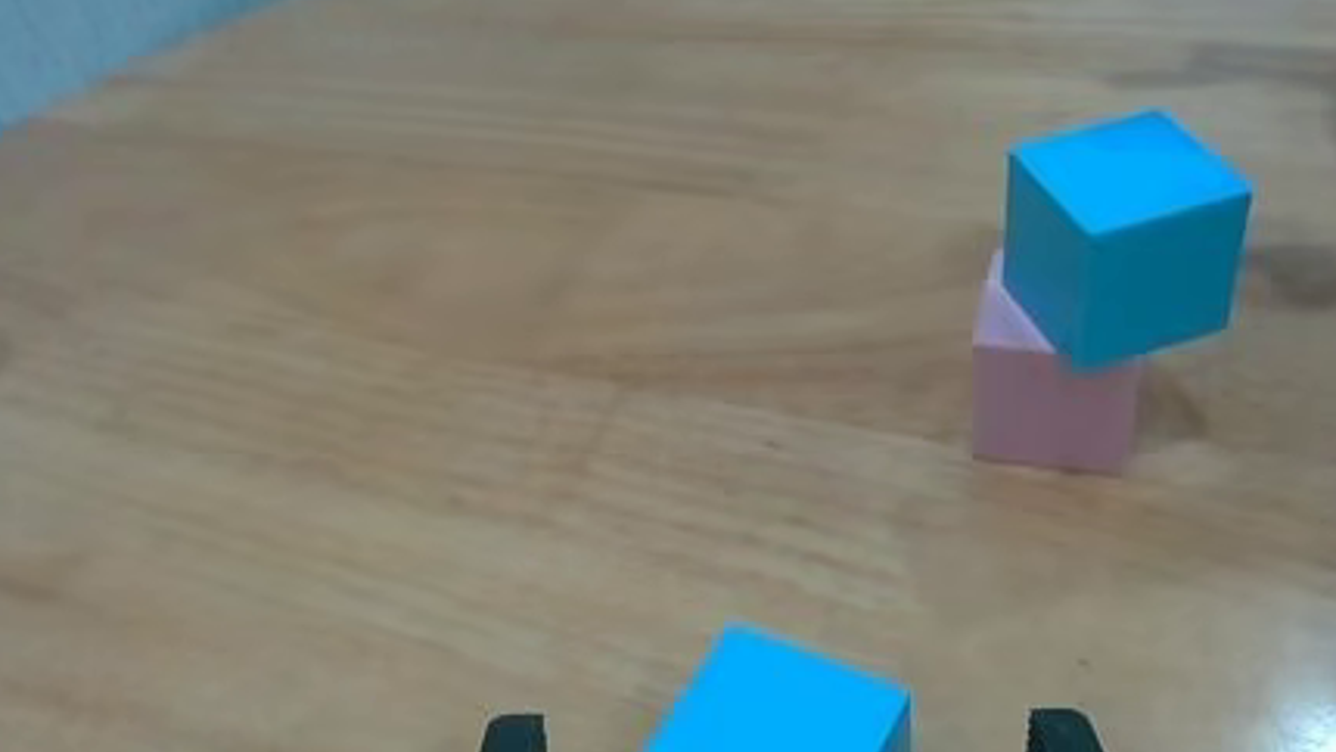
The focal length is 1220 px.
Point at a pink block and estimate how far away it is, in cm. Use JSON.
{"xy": [1045, 411], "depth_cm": 23.0}
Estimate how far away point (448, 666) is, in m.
0.224
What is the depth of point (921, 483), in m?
0.241
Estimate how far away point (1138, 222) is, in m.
0.196
